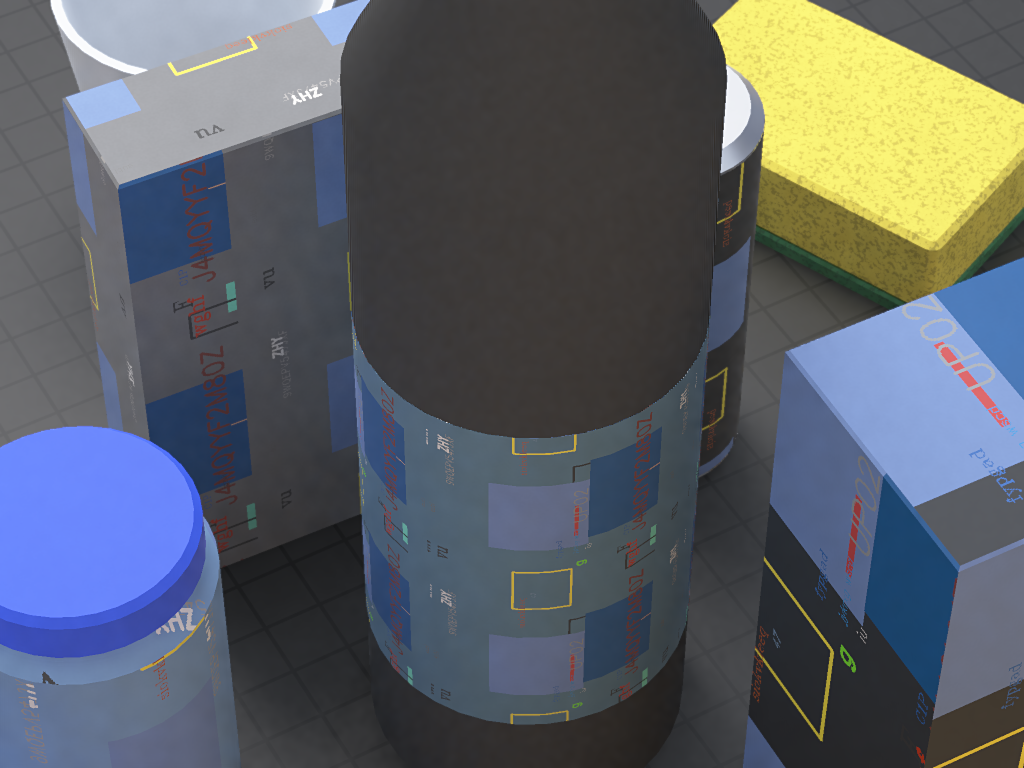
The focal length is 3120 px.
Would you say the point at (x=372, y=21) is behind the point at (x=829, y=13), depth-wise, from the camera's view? no
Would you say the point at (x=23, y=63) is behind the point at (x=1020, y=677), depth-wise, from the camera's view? yes
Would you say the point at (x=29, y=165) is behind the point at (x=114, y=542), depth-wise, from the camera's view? yes
